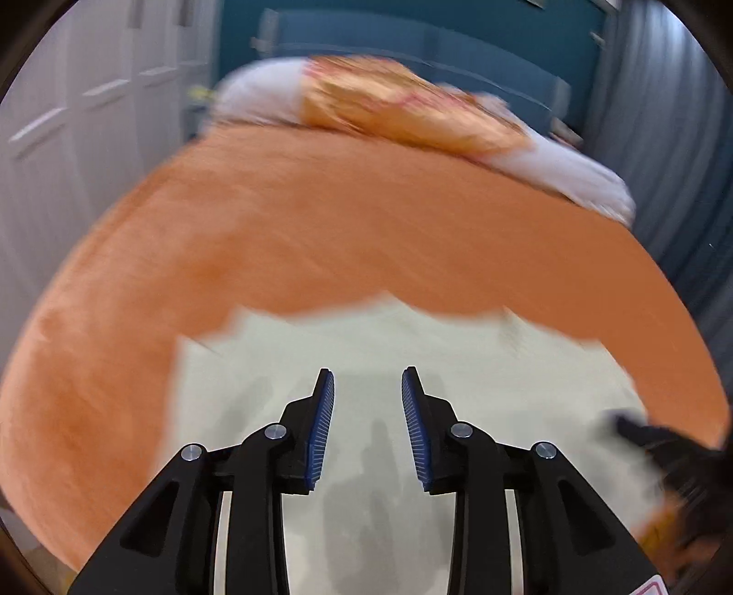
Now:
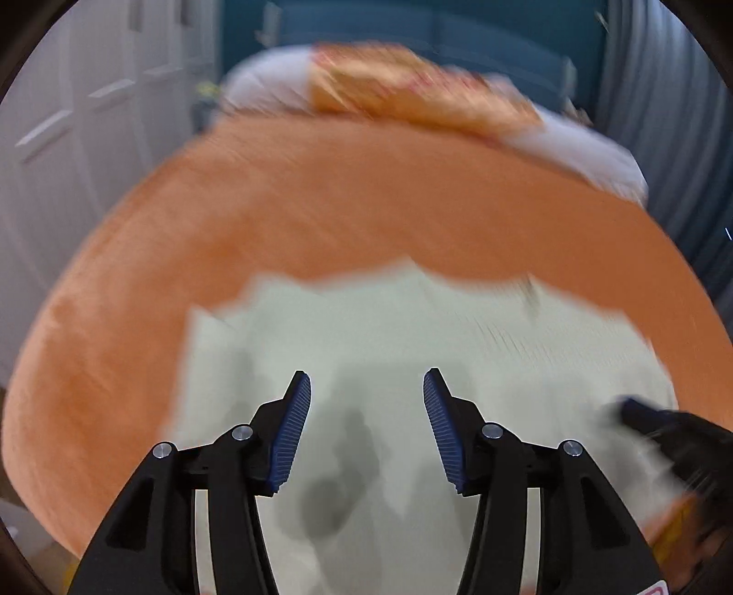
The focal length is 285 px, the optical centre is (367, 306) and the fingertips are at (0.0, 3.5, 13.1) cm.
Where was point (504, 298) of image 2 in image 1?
[483, 328]
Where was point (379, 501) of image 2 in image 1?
[366, 512]
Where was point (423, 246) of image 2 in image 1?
[407, 276]
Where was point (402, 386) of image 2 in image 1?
[385, 412]
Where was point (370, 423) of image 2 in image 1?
[355, 444]
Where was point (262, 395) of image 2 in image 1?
[251, 422]
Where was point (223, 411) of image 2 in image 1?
[214, 437]
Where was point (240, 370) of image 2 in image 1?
[229, 398]
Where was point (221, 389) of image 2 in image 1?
[211, 417]
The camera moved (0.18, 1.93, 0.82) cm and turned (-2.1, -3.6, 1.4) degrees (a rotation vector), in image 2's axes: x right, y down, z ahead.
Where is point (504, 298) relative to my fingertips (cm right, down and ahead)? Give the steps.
Match in image 1: (483, 328)
Lens distortion: too large to triangulate
Depth ≈ 27.7 cm
Right of the camera ≈ 14.5 cm
Down from the camera ≈ -0.9 cm
From the fingertips = (right, down, depth) - fingertips = (14.5, -0.9, 27.7) - (0.0, 3.5, 13.1) = (14.5, -4.4, 14.6) cm
Between the fingers? no
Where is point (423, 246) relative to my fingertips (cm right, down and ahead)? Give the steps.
Match in image 1: (407, 276)
Lens distortion: too large to triangulate
Depth ≈ 33.1 cm
Right of the camera ≈ 6.8 cm
Down from the camera ≈ -7.2 cm
From the fingertips = (right, down, depth) - fingertips = (6.8, -7.2, 33.1) - (0.0, 3.5, 13.1) = (6.8, -10.7, 20.0) cm
Between the fingers? no
